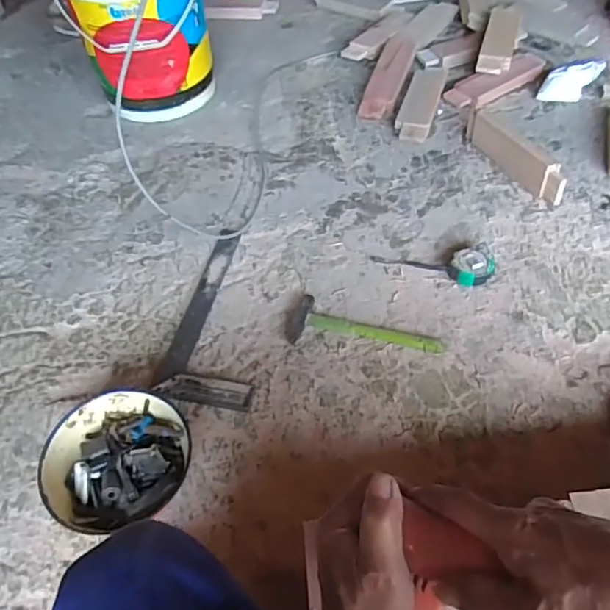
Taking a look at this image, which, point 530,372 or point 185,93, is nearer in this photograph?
point 530,372

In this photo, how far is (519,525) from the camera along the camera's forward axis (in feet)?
1.060

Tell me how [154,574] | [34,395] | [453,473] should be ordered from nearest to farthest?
[154,574]
[453,473]
[34,395]

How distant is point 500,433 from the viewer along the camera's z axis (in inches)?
30.74

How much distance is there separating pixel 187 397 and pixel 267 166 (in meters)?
0.553

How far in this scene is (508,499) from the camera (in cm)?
74.3

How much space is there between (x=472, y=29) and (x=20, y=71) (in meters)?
1.197

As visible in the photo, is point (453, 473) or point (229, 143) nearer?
point (453, 473)

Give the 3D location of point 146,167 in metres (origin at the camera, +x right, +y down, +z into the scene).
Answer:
(-0.338, -0.292, 1.193)

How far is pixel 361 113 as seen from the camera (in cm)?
126.5

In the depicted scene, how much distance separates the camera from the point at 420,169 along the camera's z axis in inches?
44.73

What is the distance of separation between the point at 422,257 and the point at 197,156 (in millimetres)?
555

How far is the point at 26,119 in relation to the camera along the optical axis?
1363 mm

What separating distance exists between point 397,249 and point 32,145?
89.0cm

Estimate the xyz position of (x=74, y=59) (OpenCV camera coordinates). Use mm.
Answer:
(-622, -663, 1510)

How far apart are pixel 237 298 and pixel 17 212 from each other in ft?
1.779

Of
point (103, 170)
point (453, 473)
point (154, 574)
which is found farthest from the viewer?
point (103, 170)

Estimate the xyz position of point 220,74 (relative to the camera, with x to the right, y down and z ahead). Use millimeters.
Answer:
(-215, -583, 1417)

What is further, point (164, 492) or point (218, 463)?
point (218, 463)

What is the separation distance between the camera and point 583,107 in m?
1.215

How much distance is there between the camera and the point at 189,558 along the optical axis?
40.4cm

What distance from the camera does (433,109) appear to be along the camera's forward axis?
1234 mm

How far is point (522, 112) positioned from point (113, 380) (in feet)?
3.270
